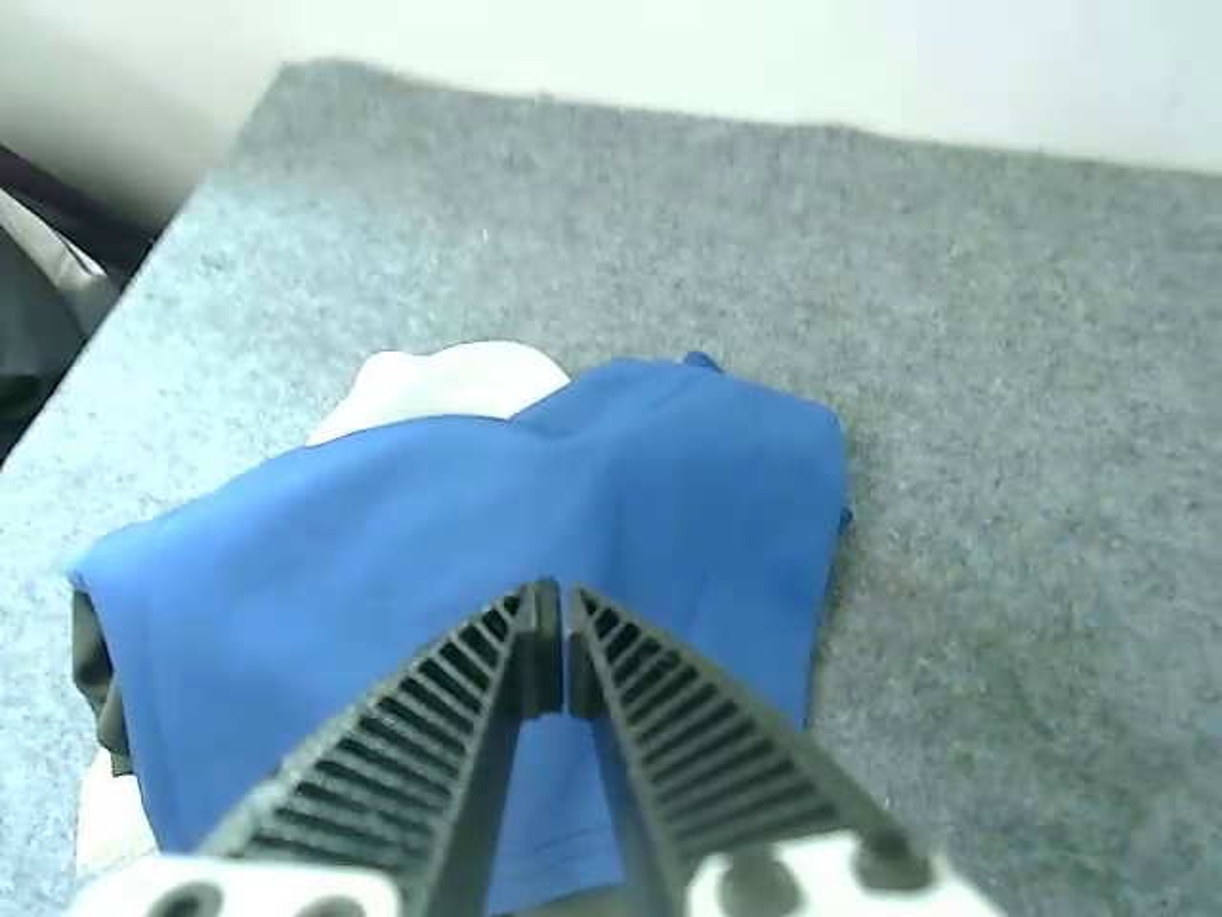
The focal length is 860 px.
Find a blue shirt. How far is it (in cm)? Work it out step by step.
Position in the image: (480, 554)
Edges: (114, 664), (847, 512)
Size in the image = sqrt((847 - 114)^2 + (664 - 512)^2) = 749 px
Real size ≈ 25.2 cm
Depth = focal length * real size / size in the image = 860 * 25.2 / 749 = 28.9 cm
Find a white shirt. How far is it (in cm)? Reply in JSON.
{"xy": [449, 379], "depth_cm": 38.5}
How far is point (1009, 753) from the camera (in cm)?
33.0
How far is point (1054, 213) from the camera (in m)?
0.450
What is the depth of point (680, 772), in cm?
9.1
